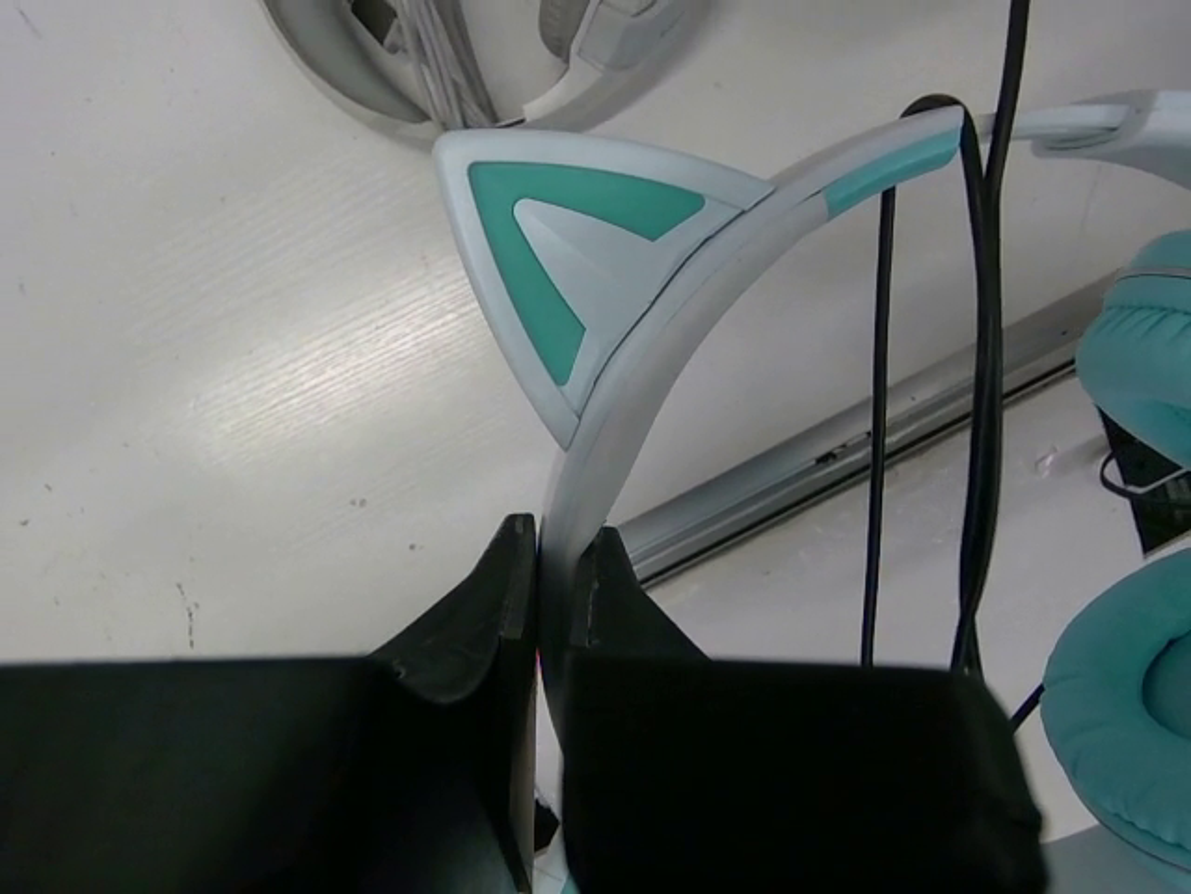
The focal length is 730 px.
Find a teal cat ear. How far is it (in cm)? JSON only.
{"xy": [577, 228], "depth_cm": 11.6}
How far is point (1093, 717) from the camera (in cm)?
15.5
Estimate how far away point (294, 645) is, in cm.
43.7
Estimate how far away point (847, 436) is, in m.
0.435
